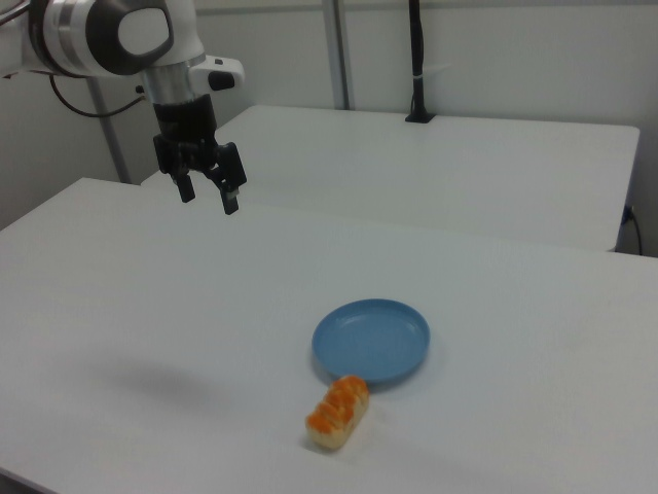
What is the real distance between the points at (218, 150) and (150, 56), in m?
0.15
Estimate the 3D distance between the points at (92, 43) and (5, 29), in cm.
11.1
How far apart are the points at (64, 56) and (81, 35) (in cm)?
4.7
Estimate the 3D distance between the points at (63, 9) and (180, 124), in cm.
19.0
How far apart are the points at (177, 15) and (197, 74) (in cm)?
7.2
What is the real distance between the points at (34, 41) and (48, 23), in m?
0.04
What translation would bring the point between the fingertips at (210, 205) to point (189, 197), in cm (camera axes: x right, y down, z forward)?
-3.5, -1.4, 2.2
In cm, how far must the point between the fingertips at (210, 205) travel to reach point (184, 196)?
4.6
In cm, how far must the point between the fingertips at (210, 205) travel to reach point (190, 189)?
4.6
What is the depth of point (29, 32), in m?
0.71
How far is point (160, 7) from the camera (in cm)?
70.9
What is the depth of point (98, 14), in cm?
66.1
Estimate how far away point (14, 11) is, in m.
0.71
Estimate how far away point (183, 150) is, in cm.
86.5
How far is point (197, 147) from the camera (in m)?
0.84
